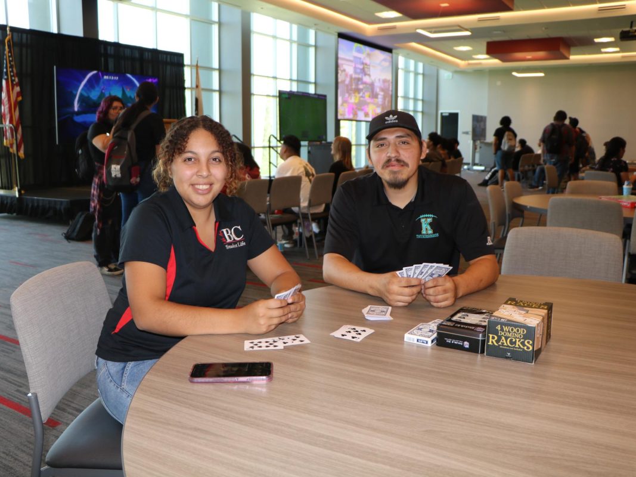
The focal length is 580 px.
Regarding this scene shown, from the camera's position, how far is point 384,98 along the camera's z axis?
1629 cm

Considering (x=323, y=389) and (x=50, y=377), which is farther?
(x=50, y=377)

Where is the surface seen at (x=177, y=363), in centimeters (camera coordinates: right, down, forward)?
(-32, 29, 133)

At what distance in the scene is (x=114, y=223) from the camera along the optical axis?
538 cm

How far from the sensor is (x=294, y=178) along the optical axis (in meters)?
5.70

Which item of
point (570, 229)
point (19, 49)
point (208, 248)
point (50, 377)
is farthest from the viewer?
point (19, 49)

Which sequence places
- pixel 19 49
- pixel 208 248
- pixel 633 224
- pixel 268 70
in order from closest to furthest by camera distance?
pixel 208 248 < pixel 633 224 < pixel 19 49 < pixel 268 70

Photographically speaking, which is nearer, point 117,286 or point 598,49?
point 117,286

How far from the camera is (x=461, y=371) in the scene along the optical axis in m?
1.30

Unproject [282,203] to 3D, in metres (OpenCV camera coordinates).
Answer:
(-0.34, -0.35, 5.66)

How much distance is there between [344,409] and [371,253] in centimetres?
127

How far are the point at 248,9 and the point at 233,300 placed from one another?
33.2ft

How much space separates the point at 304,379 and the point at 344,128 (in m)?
14.9

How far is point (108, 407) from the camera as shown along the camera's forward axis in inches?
62.0

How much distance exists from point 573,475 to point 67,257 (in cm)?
587

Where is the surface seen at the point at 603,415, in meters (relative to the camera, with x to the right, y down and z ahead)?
(0.53, 0.33, 1.09)

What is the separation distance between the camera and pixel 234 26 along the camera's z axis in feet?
37.8

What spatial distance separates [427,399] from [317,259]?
4953 mm

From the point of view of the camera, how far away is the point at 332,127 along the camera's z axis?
14.2m

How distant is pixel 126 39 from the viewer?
10.4 metres

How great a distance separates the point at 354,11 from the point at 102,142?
800 cm

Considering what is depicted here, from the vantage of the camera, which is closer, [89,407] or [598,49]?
[89,407]

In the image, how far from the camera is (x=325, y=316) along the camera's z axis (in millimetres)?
1684
